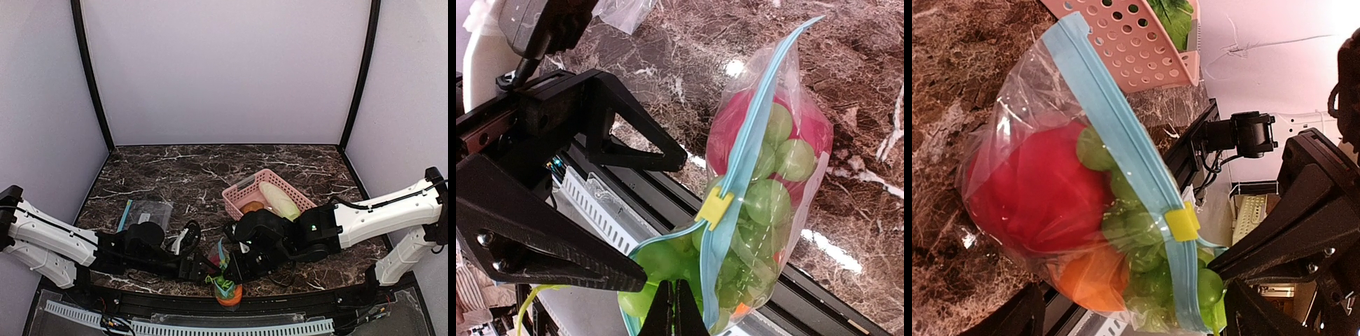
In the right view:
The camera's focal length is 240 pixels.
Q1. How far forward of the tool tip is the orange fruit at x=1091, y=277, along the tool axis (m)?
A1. 0.013m.

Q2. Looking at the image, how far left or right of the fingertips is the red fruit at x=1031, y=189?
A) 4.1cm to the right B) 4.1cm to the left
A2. B

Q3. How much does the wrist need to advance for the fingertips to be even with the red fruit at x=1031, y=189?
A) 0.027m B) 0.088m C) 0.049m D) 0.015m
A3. D

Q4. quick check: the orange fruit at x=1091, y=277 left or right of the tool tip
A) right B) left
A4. B

